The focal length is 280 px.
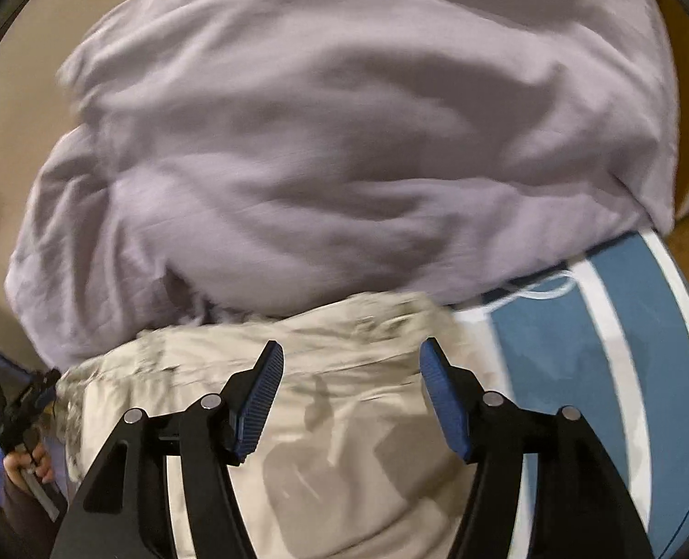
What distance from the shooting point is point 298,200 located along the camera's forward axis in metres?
0.15

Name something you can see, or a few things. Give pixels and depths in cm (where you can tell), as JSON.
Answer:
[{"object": "thin white cord", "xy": [532, 292]}, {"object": "lavender garment", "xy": [353, 136], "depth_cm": 12.7}]

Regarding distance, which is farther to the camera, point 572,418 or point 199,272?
point 199,272

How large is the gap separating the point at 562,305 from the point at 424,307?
148mm

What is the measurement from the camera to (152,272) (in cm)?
25.4

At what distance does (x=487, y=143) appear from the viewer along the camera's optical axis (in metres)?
0.14

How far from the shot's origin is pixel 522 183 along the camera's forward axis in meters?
0.17

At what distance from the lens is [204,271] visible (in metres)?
0.21

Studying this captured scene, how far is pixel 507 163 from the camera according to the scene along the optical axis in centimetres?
15.4

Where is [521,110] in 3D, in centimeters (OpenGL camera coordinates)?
(10.4, 10.0, -12.1)

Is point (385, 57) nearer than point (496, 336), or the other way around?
point (385, 57)

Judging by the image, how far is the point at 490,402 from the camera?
0.07 m

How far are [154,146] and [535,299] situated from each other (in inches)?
13.57

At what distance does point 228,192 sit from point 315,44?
0.339 feet

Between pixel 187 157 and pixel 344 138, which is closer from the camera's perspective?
pixel 344 138

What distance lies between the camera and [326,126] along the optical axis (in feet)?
0.40

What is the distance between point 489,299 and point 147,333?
0.37 meters

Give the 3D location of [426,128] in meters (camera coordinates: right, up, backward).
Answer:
(0.043, 0.079, -0.128)
